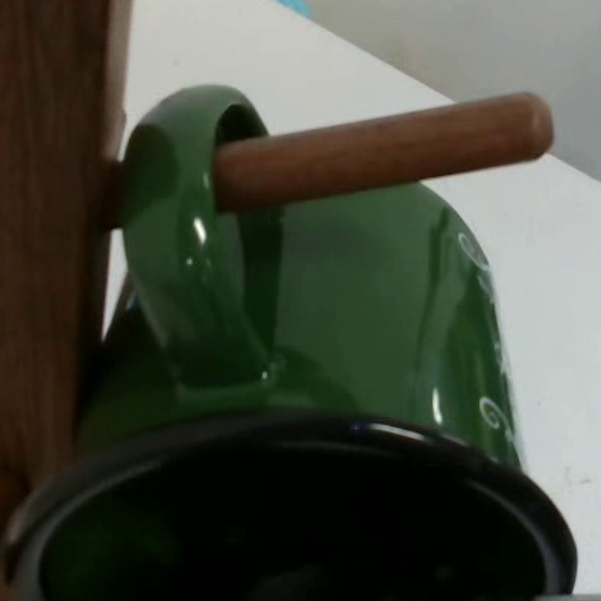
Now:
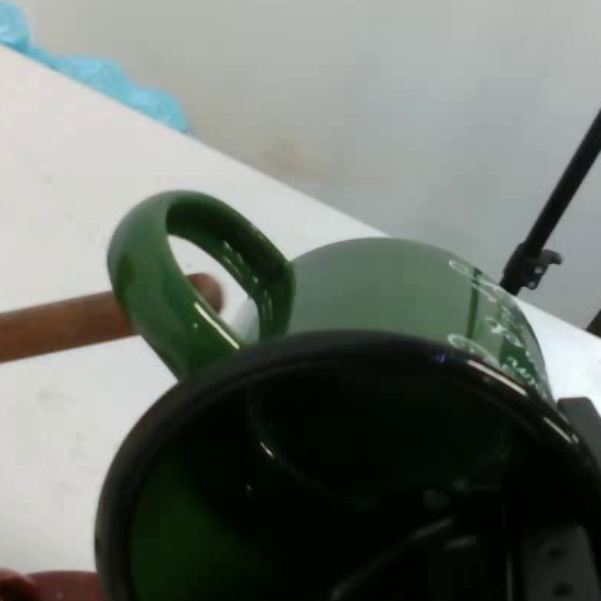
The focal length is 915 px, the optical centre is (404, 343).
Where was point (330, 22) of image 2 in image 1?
out of view
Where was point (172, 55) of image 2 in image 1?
out of view
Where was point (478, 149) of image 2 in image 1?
out of view
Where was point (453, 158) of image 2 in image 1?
[582, 69]
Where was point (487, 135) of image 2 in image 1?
out of view
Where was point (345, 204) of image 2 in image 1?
hidden
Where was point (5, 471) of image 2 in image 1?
hidden
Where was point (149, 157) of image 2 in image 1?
[279, 44]
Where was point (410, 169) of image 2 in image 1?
[534, 80]
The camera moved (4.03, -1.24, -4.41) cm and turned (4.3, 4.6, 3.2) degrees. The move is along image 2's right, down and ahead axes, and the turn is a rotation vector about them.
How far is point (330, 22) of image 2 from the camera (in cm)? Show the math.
In image 1: out of view, so can't triangulate
Depth by eye ≈ 100.5 cm
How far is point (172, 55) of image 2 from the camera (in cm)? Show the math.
In image 1: out of view, so can't triangulate
Depth by eye ≈ 108.5 cm
